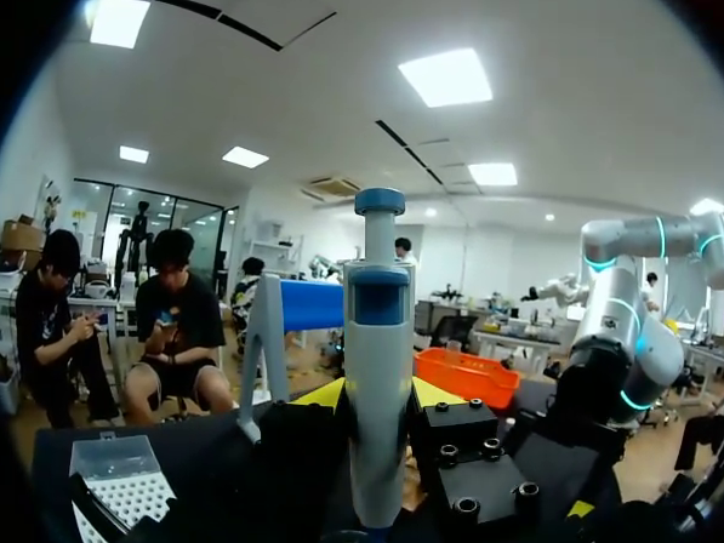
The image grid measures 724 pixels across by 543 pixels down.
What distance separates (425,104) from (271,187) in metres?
3.621

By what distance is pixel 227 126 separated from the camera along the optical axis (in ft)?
8.096

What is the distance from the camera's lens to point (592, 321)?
0.697ft

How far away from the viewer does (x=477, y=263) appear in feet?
16.528

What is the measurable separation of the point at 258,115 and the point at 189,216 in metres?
3.622

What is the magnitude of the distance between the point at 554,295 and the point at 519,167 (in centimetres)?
188.4

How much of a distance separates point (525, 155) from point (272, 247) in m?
4.464

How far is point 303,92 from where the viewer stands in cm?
192.3

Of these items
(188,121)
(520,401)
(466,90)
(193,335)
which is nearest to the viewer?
(520,401)

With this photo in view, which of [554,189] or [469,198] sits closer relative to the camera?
[554,189]

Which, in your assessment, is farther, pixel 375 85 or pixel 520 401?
pixel 375 85

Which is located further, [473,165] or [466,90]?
[473,165]

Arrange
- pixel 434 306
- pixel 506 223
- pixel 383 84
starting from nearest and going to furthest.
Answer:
pixel 383 84
pixel 434 306
pixel 506 223

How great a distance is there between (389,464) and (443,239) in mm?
5842

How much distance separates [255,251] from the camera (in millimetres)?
4622

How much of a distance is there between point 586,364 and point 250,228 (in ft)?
16.713

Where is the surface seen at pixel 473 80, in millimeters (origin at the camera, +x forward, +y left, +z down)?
(1377, -788, -1427)

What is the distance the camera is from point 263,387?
1747 mm

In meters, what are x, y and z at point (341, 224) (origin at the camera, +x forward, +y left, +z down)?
(6.271, 0.510, -1.149)

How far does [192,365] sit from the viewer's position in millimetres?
1024

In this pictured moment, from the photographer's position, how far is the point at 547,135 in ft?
5.796

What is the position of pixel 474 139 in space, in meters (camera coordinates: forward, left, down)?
(2.305, -1.176, -1.425)

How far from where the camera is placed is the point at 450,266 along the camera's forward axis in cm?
538.8
